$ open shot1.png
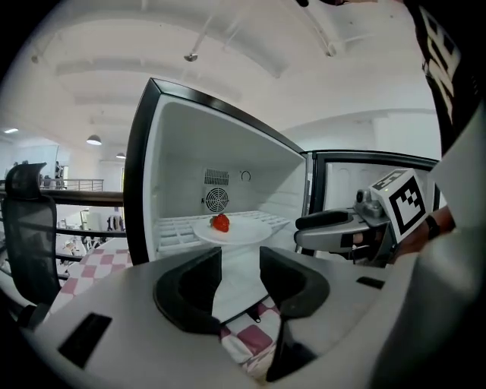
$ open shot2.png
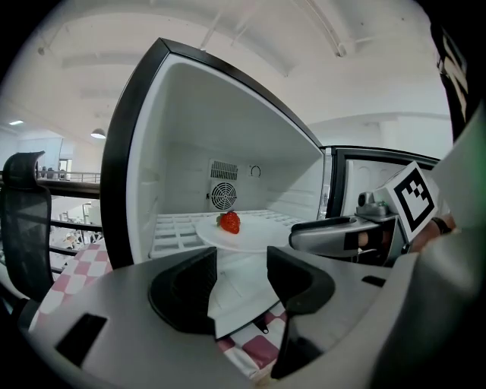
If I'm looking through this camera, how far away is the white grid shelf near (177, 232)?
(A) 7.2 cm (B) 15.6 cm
B
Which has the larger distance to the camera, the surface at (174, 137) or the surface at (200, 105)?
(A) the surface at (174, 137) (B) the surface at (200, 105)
A
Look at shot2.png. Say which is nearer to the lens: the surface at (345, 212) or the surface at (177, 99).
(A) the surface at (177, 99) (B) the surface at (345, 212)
A
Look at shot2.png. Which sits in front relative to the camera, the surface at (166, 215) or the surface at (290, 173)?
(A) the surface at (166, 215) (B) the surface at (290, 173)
A
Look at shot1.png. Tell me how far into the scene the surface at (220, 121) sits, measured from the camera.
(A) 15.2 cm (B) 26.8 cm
A
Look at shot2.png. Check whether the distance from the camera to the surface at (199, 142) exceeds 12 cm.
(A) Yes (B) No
A
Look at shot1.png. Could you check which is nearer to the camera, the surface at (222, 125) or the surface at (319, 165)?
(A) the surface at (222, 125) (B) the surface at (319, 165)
A
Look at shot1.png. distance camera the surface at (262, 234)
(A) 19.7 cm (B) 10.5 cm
A
